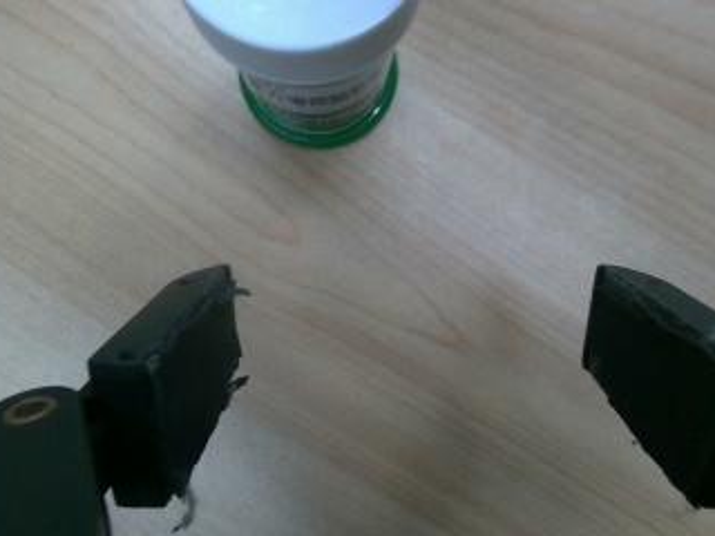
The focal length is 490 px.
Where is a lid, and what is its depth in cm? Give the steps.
Position in the image: (298, 41)
Edges: (208, 42), (398, 42)
Span in pixels = 398 - 208 = 190 px
Real span ≈ 2.9 cm
Depth = focal length * real span / span in pixels = 490 * 2.9 / 190 = 7.5 cm
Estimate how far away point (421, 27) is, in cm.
12.2
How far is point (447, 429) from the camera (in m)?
0.12
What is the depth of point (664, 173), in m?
0.12
